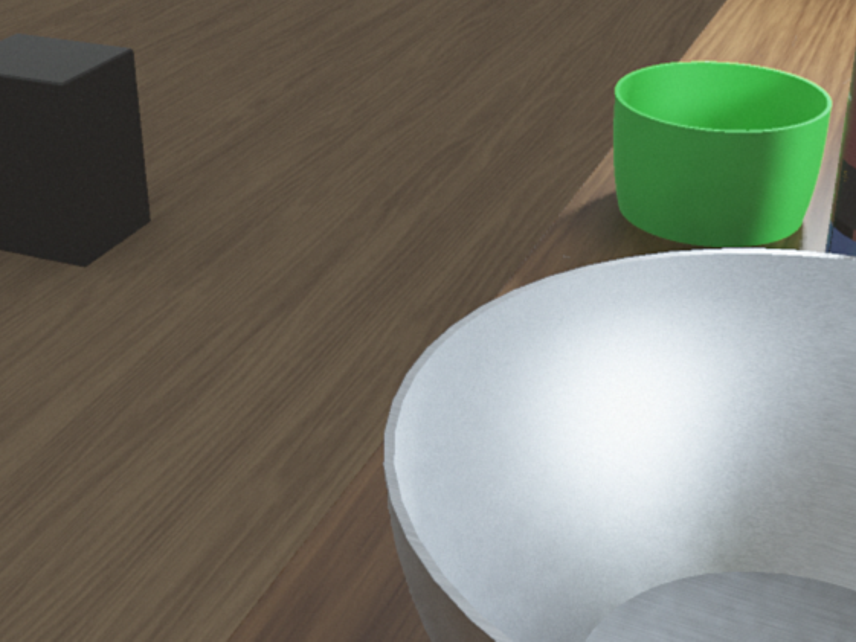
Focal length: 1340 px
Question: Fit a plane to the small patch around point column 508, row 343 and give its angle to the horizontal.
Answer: 79 deg

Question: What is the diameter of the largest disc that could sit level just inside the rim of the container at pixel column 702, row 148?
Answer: 94 millimeters

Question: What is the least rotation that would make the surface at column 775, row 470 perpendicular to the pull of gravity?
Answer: 50 deg

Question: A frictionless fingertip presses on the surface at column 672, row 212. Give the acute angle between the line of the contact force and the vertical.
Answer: 81 deg

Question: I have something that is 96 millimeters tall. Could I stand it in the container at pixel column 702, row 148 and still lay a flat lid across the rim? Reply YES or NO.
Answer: NO

